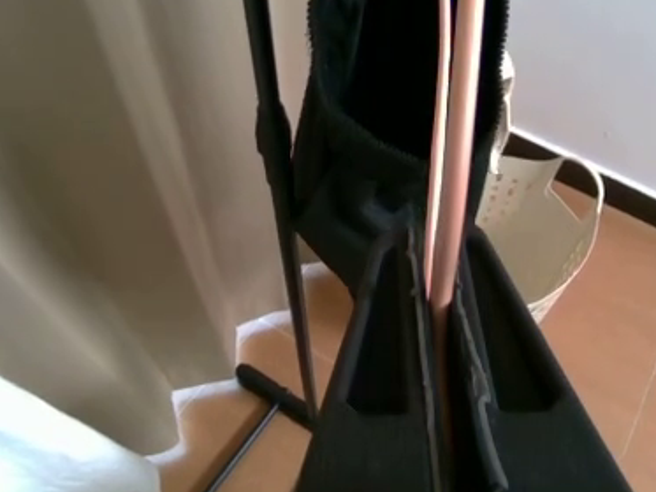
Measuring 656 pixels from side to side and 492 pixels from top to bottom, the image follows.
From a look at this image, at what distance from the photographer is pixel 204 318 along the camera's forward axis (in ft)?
3.394

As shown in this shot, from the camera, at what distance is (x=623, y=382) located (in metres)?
1.297

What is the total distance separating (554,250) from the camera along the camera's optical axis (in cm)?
120.6

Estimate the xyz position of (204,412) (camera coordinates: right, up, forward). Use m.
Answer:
(-0.253, -0.346, 1.205)

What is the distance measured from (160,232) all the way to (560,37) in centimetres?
107.5

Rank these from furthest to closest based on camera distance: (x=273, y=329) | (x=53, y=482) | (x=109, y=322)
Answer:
(x=273, y=329), (x=109, y=322), (x=53, y=482)

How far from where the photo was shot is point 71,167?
0.644 metres

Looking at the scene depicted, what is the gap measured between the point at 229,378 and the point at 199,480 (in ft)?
0.695

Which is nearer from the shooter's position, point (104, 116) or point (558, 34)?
point (104, 116)

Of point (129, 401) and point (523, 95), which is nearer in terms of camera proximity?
point (129, 401)

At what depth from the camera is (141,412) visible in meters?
0.987

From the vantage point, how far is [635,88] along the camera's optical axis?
1.333 metres

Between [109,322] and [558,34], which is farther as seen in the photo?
[558,34]

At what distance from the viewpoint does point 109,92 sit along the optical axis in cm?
62.3

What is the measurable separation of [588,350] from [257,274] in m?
0.823

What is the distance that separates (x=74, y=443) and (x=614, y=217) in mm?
1497

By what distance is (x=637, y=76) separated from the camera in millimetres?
1311

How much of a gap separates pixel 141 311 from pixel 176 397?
0.348 m

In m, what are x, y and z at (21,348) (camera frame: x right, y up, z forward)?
(-0.338, -0.115, 0.667)

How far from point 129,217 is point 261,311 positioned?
0.569 m

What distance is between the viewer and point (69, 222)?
27.27 inches

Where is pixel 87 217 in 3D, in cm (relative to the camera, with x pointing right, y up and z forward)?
(-28.3, 3.3, 71.1)

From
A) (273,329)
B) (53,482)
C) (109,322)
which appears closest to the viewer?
(53,482)
